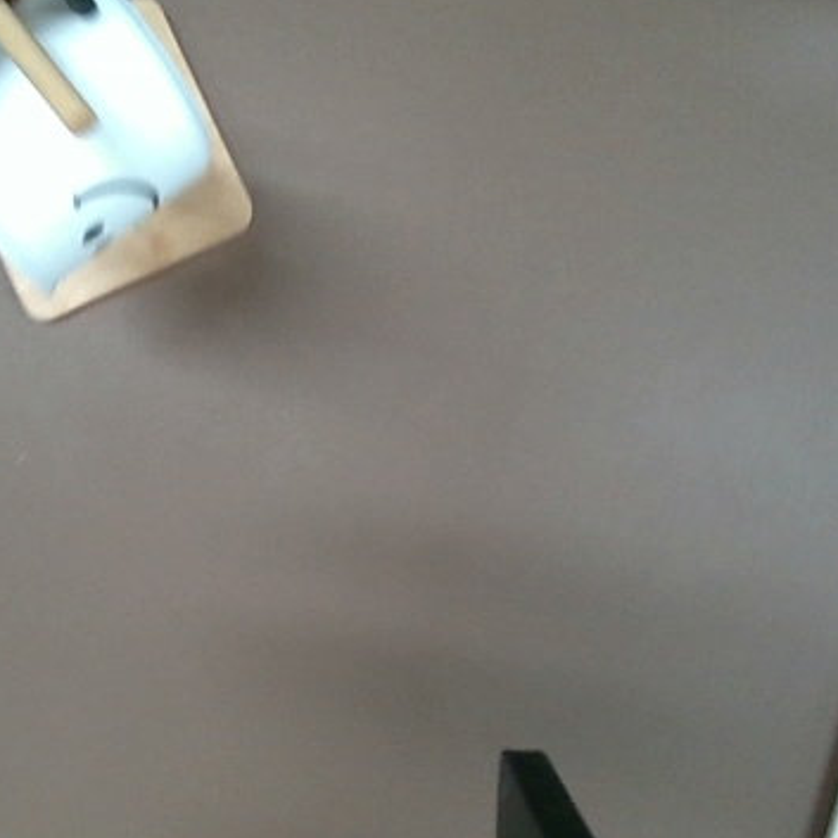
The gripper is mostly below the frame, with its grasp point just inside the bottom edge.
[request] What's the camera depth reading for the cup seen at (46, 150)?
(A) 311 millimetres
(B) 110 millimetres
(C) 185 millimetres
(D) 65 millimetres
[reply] A
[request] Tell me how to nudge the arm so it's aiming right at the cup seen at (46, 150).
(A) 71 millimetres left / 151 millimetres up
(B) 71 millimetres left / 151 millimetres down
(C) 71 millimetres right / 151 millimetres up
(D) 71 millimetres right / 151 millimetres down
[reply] A
